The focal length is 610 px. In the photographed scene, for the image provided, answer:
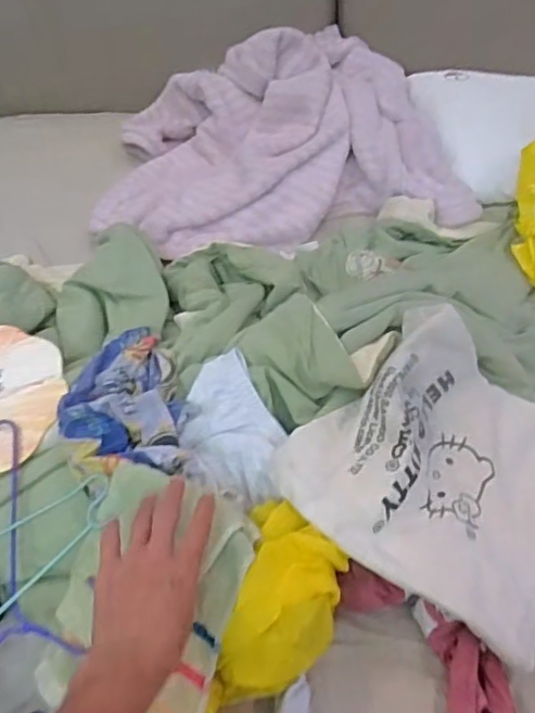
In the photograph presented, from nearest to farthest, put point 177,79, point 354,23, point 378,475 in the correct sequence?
point 378,475 < point 177,79 < point 354,23

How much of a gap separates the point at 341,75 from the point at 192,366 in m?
0.837

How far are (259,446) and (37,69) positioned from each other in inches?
48.92

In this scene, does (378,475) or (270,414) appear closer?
(378,475)

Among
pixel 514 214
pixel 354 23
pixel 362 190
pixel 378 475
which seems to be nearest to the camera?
pixel 378 475

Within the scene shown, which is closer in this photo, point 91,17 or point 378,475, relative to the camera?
point 378,475

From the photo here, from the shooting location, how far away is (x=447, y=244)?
3.314 feet

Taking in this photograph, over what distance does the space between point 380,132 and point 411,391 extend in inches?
25.57

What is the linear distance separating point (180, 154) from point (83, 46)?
44.8cm

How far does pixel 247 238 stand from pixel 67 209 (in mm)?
590

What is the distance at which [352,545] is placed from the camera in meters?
0.575

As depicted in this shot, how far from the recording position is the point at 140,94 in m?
1.555

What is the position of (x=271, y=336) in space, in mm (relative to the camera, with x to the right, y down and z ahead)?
(5, -24, 747)

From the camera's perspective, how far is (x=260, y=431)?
0.698 metres

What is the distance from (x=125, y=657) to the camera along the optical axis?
395 mm

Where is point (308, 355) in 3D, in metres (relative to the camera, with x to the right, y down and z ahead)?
(0.049, -0.001, 0.724)

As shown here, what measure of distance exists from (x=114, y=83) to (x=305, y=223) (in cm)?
76.6

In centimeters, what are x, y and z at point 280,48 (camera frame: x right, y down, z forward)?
(2.7, -63.0, 125.6)

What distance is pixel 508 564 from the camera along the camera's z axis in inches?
23.67

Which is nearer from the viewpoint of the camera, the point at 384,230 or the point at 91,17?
the point at 384,230

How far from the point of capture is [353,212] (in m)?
1.128

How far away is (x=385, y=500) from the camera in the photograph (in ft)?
1.993

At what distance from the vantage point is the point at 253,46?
50.17 inches
